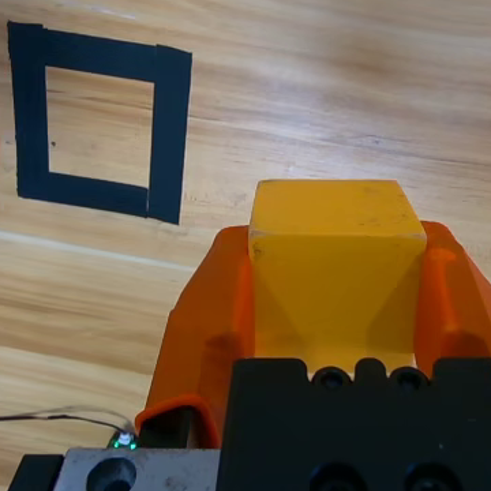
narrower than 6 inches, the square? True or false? True
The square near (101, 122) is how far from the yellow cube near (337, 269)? The real-world distance between the yellow cube and the square is approximately 9 inches.
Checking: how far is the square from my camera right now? The camera sees the square at a depth of 12 inches.
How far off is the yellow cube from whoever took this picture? The distance between the lens and the yellow cube is 5 inches.
